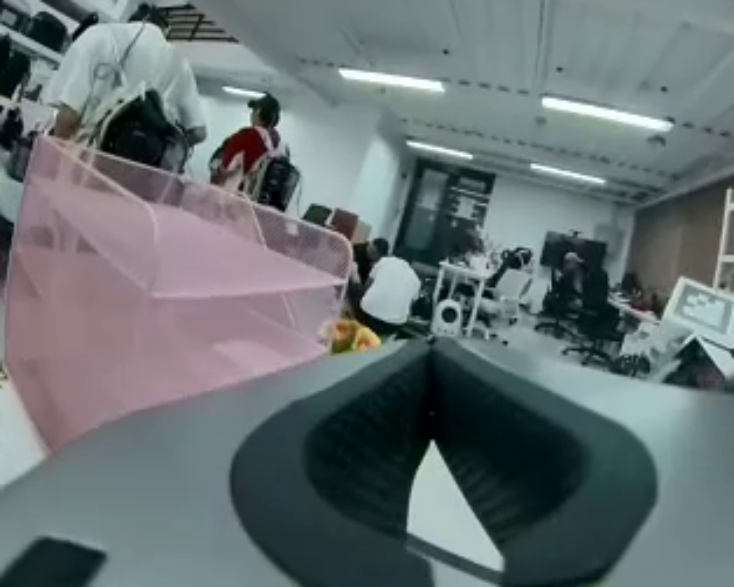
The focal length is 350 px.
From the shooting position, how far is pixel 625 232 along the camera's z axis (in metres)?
4.302

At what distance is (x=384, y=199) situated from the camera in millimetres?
5111

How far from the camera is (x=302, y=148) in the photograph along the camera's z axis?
4.707m

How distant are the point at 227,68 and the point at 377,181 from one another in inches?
109.00

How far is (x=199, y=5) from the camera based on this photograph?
8.902 feet

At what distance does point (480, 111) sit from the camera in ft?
12.809

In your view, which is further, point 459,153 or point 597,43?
point 459,153

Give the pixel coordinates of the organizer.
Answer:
(143,302)

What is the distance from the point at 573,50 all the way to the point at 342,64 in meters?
2.864

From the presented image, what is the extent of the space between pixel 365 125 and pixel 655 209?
449.9 centimetres

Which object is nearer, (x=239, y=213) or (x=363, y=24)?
(x=239, y=213)

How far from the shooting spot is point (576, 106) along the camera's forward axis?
7.956 ft

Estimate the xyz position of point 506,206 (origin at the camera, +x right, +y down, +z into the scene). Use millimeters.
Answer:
(2033, -1202, 4800)

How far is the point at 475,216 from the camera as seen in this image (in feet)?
16.145

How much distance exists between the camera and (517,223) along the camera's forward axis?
15.731 feet

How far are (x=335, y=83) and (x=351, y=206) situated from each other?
170.9 centimetres

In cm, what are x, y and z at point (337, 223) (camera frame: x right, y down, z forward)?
(-42.7, -96.7, 496.3)

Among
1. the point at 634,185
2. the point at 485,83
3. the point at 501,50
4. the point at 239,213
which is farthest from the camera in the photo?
the point at 634,185
